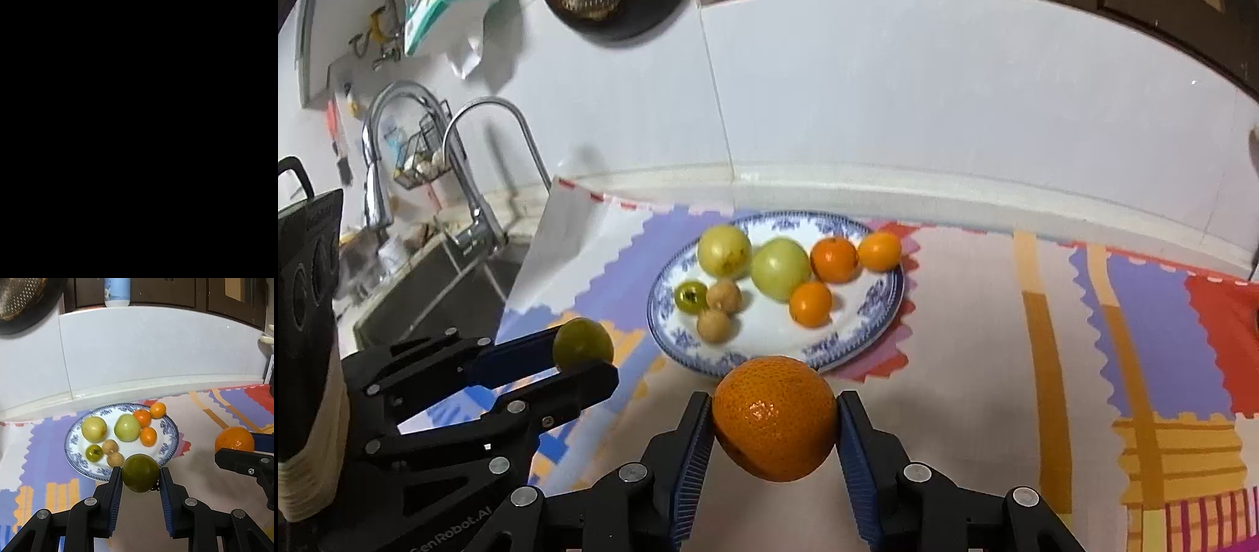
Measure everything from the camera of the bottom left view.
Give me the direct distance from the blue-patterned plate seen at x=170, y=442 to the dark green fruit seen at x=141, y=472. Give it in millimetres. Number only.
184
Measure the width of the dark green fruit seen at x=141, y=472 from the image. Give it in millimetres. Number only.
26
distance camera the blue-patterned plate seen at x=170, y=442
Give it in millimetres. Number only.
284
